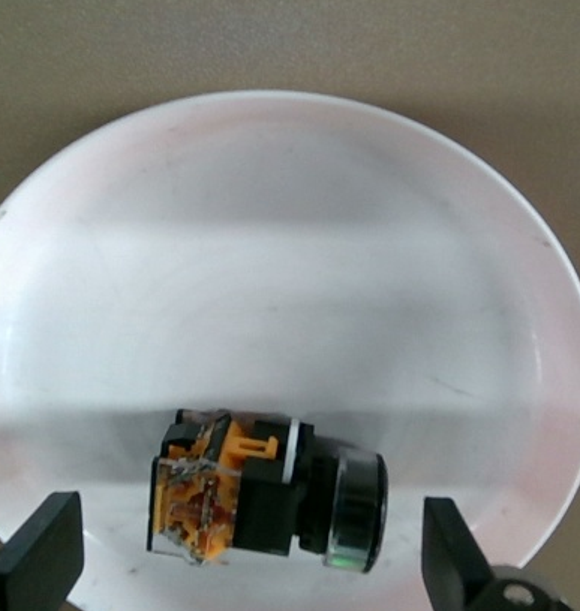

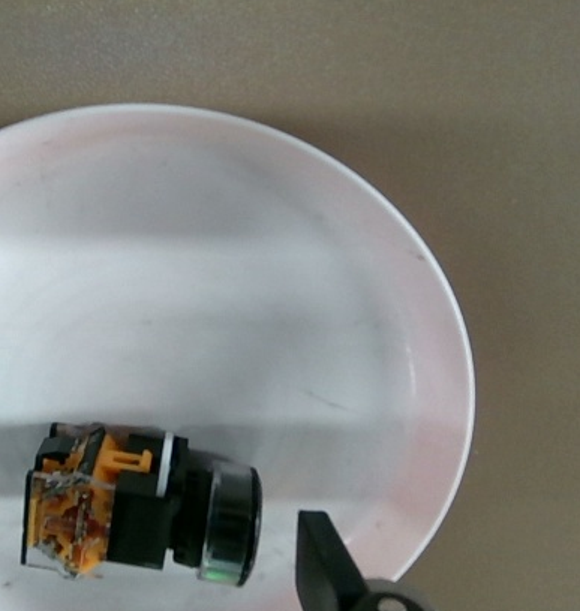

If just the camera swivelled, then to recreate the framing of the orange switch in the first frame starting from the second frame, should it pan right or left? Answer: Left.
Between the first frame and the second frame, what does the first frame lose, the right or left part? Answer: Right.
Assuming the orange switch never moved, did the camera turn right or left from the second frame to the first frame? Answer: Left.
